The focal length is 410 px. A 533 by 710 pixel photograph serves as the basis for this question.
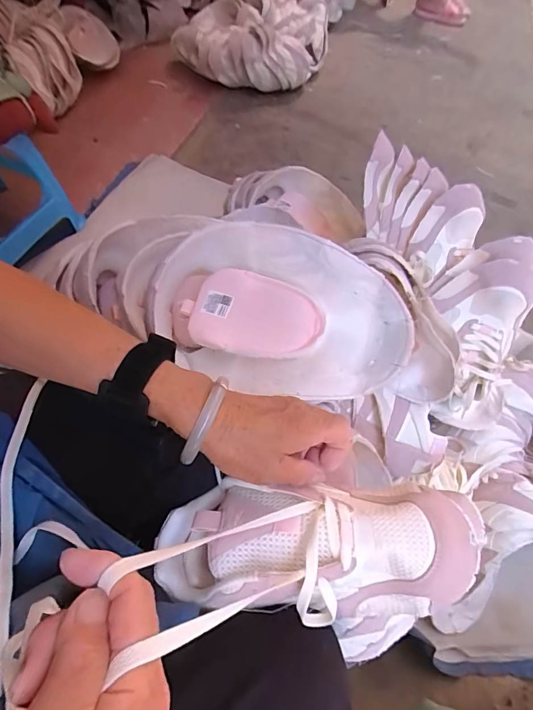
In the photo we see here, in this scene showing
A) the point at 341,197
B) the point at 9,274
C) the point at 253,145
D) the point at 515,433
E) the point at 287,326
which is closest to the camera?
the point at 9,274

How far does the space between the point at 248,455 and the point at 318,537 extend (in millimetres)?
86

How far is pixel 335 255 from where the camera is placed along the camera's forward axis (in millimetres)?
358

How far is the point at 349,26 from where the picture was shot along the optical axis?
166.4 cm

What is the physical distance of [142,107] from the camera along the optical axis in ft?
4.186

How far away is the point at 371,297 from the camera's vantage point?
1.179 ft

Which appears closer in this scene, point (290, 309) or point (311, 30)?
point (290, 309)

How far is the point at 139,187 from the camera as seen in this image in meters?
1.086

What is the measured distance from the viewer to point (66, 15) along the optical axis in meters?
1.360

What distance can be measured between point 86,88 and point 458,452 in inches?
59.67

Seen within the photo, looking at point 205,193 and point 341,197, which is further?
point 205,193

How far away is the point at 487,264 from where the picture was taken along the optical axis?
21.02 inches

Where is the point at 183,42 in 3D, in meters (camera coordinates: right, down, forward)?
(-0.269, -1.009, 1.326)

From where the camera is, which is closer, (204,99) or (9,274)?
(9,274)

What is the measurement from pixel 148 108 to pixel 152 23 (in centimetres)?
61.7

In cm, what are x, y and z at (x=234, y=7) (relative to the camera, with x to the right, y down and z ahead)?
(-11.5, -126.6, 149.6)

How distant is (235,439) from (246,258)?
18.8 cm

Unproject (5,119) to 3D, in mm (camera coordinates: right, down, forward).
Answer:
(-476, -430, 749)

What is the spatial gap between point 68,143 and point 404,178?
99.8 centimetres

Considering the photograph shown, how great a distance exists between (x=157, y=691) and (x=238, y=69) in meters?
1.566

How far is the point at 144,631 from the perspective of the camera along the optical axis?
180mm

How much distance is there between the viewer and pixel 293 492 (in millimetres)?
319

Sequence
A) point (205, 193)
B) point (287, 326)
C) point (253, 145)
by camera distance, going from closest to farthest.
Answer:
point (287, 326)
point (205, 193)
point (253, 145)
